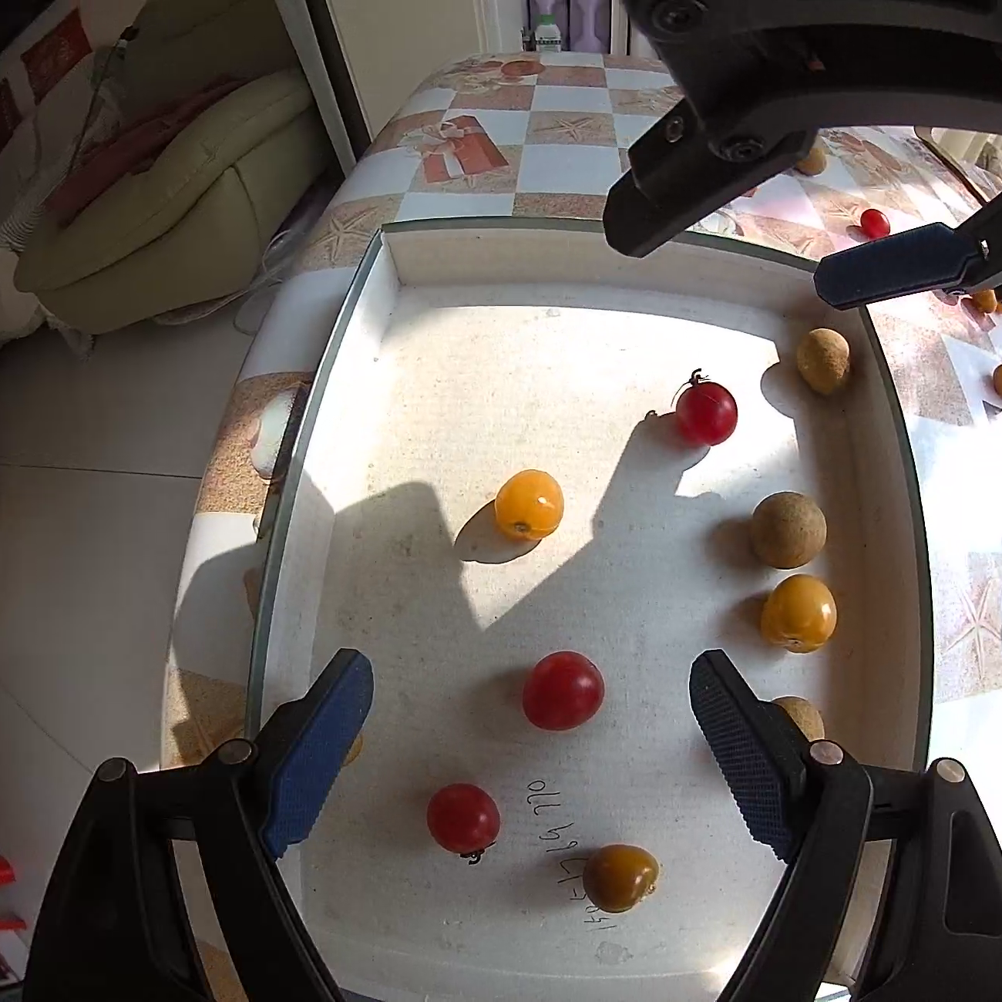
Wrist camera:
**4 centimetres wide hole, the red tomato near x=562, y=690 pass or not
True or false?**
True.

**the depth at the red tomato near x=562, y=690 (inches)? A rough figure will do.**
5 inches.

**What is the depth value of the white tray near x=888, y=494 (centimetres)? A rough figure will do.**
14 centimetres.

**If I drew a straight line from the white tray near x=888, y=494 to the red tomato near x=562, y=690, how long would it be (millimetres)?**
137 millimetres.

